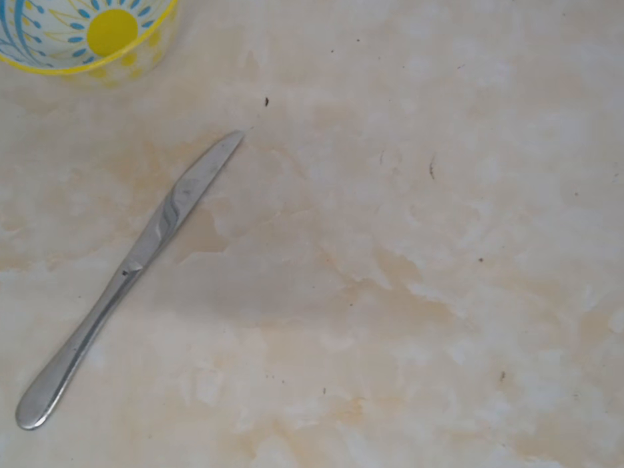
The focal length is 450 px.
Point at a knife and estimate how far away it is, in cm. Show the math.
Position in the image: (126, 278)
Edge pixels: (21, 427), (222, 138)
Apparent span = sqrt((222 - 21)**2 + (427 - 138)**2) = 352 px
Physical span ~ 17.7 cm
Depth = focal length * physical span / apparent span = 450 * 17.7 / 352 = 22.6 cm
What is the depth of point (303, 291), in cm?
23.1
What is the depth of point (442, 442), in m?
0.211
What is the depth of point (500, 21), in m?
0.254
